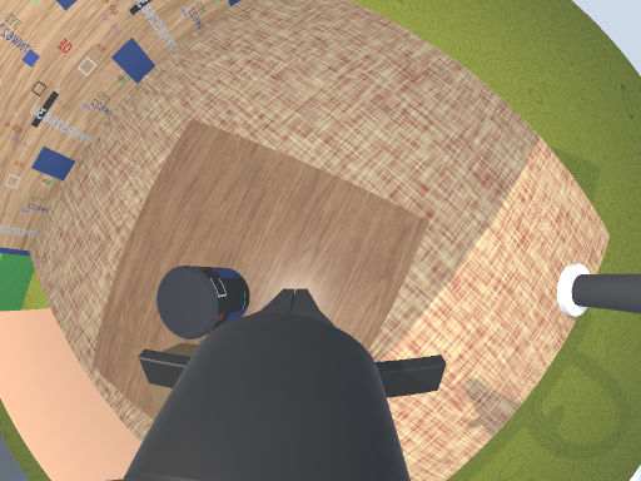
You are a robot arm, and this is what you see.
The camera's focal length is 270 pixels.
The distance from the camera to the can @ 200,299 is 9.1 in.
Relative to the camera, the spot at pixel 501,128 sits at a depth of 13.9 in.
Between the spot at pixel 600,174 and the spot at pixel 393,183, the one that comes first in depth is the spot at pixel 393,183.
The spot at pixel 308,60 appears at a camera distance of 15.0 in.
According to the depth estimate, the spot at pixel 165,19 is 13.0 in from the camera.
